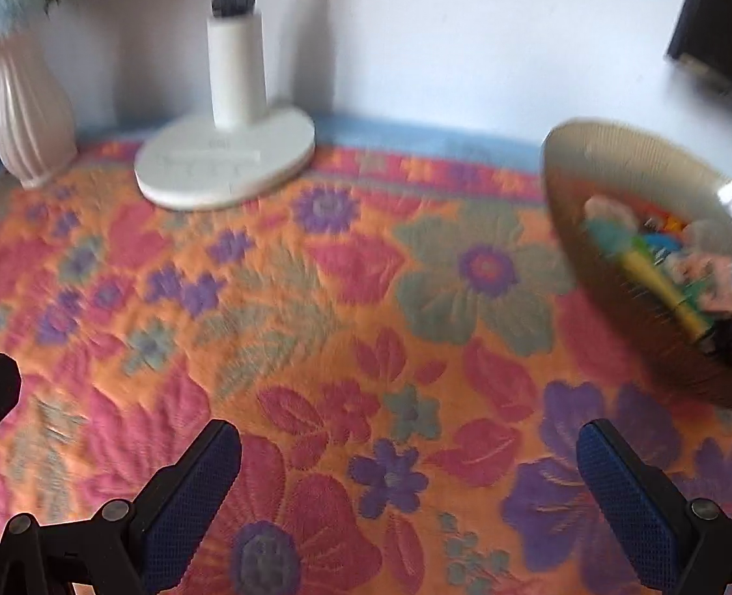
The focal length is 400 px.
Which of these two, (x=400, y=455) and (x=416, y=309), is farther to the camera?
(x=416, y=309)

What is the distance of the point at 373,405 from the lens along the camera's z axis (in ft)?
0.593

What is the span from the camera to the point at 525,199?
0.297 meters

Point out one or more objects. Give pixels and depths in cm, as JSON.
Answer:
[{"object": "bowl", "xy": [610, 185], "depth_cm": 28.9}]

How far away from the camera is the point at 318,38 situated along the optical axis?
0.335 meters

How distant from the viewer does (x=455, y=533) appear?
14.2 cm

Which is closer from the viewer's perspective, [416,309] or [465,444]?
[465,444]

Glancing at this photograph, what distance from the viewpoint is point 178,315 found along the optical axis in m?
0.208

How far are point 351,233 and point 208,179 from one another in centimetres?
11.7

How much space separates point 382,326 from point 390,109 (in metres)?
0.279

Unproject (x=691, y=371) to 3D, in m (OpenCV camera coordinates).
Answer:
(0.146, 0.033, 0.136)

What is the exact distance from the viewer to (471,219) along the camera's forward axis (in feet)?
0.902

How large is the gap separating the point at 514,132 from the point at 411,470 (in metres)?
0.370

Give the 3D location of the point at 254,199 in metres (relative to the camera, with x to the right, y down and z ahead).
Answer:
(-0.081, -0.070, 0.277)

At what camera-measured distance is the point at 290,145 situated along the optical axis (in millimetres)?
302

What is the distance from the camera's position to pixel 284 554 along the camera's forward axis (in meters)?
0.133

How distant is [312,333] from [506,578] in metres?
0.149

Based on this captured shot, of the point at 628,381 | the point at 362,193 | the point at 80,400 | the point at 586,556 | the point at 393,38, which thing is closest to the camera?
the point at 586,556
